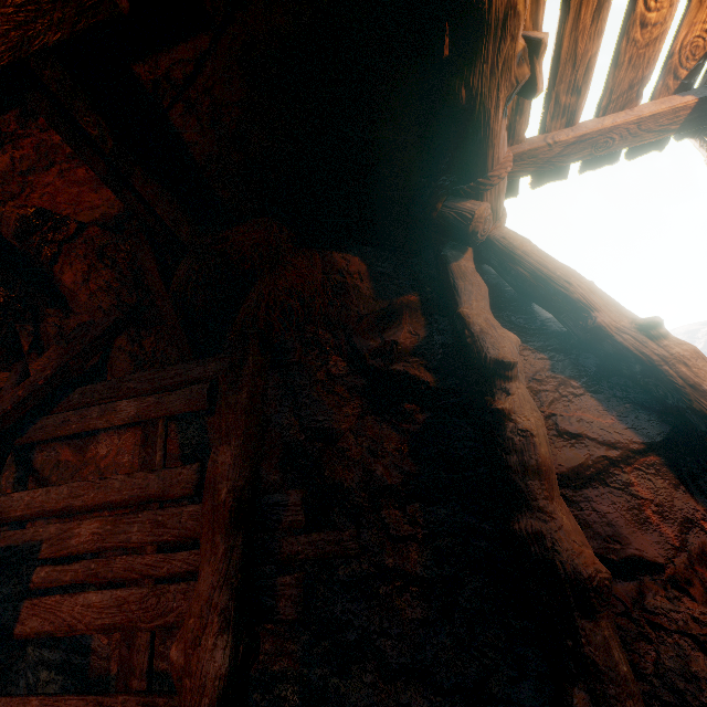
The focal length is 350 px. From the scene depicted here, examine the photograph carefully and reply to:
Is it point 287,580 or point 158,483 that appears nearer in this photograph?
point 287,580

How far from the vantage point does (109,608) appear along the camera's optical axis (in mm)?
2389

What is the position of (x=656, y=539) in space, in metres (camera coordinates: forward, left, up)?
(2.11, -1.81, -1.11)

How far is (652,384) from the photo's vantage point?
2.37 m

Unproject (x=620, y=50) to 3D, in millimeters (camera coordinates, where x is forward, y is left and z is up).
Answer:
(2648, -1999, 2272)

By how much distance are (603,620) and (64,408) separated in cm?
450

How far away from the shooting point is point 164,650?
2877 mm

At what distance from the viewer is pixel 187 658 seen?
187 centimetres

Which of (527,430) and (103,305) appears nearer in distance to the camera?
(527,430)

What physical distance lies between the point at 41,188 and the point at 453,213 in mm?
3367

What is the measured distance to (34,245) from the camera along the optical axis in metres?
3.16

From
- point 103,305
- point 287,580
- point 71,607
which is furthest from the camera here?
point 103,305

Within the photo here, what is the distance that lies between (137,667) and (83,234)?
3.39 m

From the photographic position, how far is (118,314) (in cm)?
340

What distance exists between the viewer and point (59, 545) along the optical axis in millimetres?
2732

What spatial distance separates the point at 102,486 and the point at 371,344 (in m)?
2.52

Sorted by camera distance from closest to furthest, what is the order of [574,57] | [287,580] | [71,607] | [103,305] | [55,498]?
[287,580], [71,607], [574,57], [55,498], [103,305]

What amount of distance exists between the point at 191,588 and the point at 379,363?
2095 mm

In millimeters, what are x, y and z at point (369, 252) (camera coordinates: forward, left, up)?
(3516, -159, 1005)

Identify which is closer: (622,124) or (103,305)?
(622,124)

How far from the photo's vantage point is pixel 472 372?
8.88 ft

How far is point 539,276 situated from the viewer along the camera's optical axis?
286 cm

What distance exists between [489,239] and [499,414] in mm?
1688
